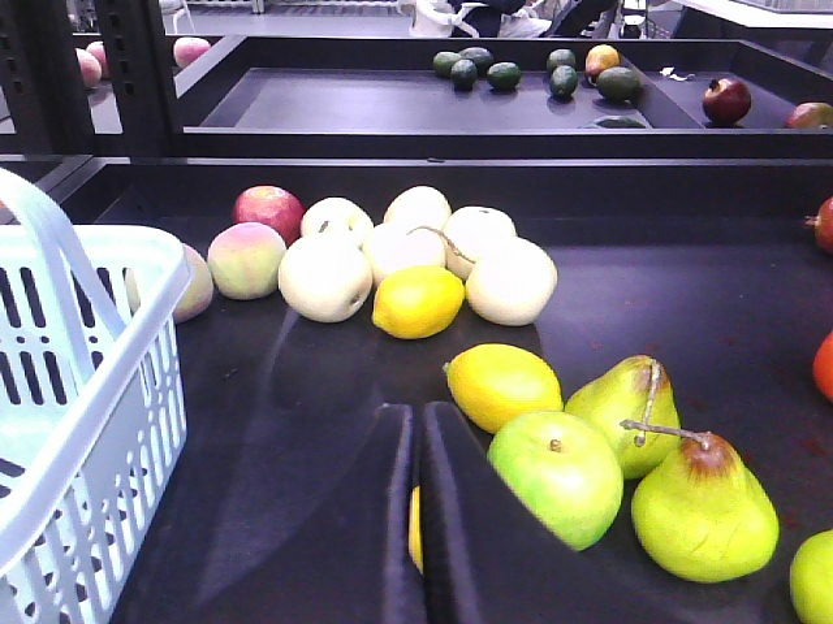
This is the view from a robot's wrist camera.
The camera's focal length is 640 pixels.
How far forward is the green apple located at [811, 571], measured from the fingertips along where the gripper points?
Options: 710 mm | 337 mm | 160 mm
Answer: 160 mm
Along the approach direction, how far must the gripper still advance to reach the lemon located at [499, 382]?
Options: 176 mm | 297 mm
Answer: 297 mm
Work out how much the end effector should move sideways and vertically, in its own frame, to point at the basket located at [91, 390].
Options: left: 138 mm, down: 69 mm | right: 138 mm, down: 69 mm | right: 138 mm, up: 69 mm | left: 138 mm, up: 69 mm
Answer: left: 138 mm, down: 69 mm
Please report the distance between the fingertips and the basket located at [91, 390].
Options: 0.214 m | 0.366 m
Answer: 0.214 m
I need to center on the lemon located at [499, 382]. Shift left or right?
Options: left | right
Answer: right
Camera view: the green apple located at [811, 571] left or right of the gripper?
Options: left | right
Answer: right
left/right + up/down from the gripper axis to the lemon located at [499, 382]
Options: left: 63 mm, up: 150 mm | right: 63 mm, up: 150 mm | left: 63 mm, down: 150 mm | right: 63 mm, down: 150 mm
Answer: right: 63 mm, down: 150 mm
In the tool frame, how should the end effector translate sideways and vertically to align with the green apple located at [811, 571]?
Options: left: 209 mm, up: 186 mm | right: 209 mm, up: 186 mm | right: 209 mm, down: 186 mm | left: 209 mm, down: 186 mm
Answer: right: 209 mm, down: 186 mm
